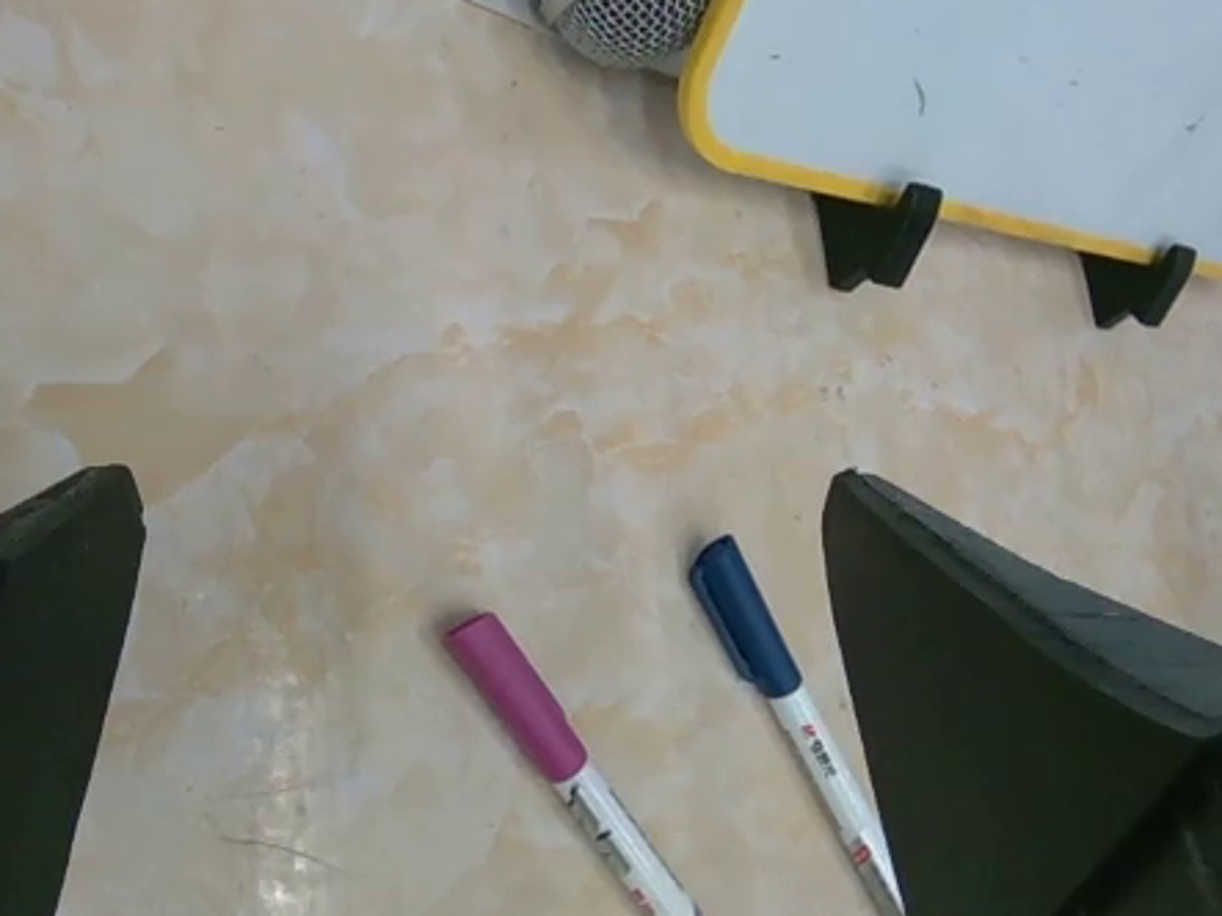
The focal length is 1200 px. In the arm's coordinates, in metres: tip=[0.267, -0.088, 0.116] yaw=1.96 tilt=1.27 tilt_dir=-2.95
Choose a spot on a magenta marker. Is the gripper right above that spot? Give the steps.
Magenta marker: pixel (489, 655)
Where the gripper would land: (186, 602)
Gap right in the image ≈ 0.065 m
Gap up in the image ≈ -0.007 m
Image right, in the arm's axes = (cos(yaw), sin(yaw)) = (cos(1.96), sin(1.96)) = (-0.379, 0.925)
Image up, in the arm's axes = (-sin(yaw), cos(yaw)) = (-0.925, -0.379)
Move = gap right × image right + gap up × image up = 0.065 × (-0.379, 0.925) + (-0.007) × (-0.925, -0.379) = (-0.018, 0.063) m
New position = tip + move = (0.267, -0.088) + (-0.018, 0.063) = (0.249, -0.025) m
Distance to move = √((-0.018)² + 0.063²) = 0.066 m
Lined up (within 0.02 m)? 0.066 ≥ 0.02, so no
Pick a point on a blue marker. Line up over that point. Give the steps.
Blue marker: pixel (724, 586)
Where the gripper would land: (186, 602)
Gap right in the image ≈ 0.135 m
Gap up in the image ≈ 0.014 m
Image right, in the arm's axes = (cos(yaw), sin(yaw)) = (cos(1.96), sin(1.96)) = (-0.379, 0.925)
Image up, in the arm's axes = (-sin(yaw), cos(yaw)) = (-0.925, -0.379)
Move = gap right × image right + gap up × image up = 0.135 × (-0.379, 0.925) + 0.014 × (-0.925, -0.379) = (-0.064, 0.120) m
New position = tip + move = (0.267, -0.088) + (-0.064, 0.120) = (0.203, 0.032) m
Distance to move = √((-0.064)² + 0.120²) = 0.136 m
Already lined up (within 0.02 m)? 0.136 ≥ 0.02, so no
